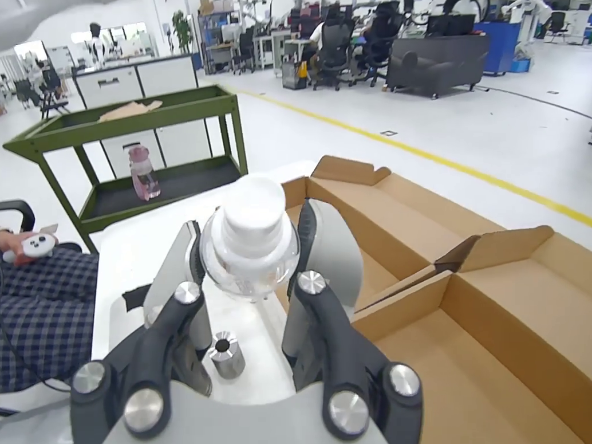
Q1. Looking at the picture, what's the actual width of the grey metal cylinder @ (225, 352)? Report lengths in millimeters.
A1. 34 mm

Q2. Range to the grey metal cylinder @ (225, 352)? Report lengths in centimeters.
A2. 31.9 cm

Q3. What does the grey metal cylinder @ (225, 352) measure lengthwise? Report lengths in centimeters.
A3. 6.1 cm

